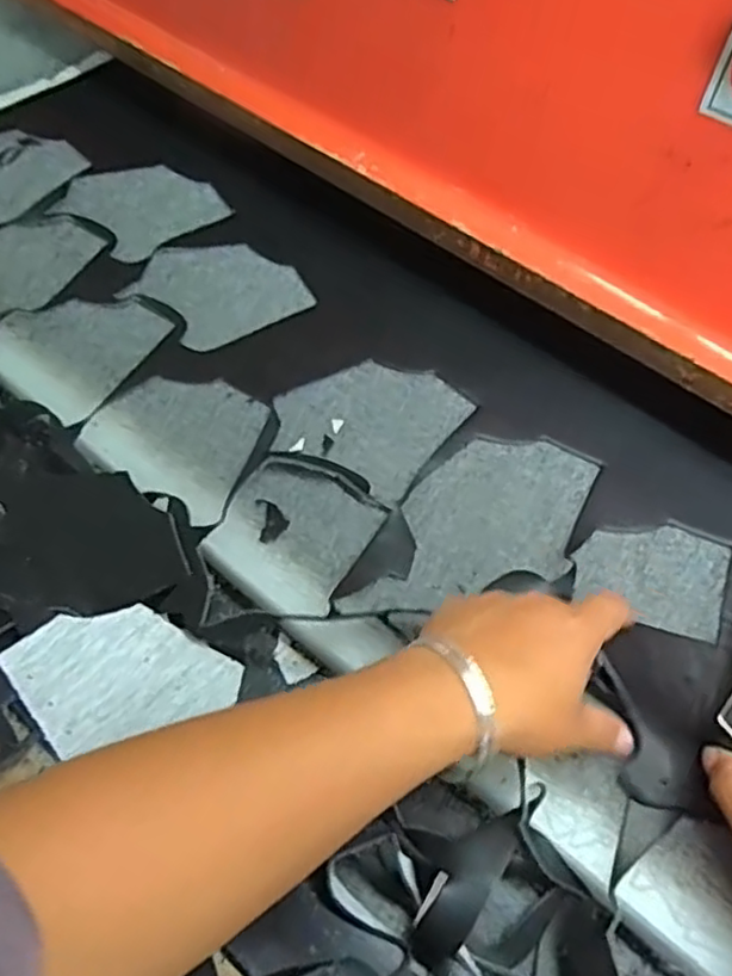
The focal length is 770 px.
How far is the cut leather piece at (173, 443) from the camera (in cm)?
51.9
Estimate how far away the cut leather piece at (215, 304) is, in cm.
58.1
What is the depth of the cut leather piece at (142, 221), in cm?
62.1
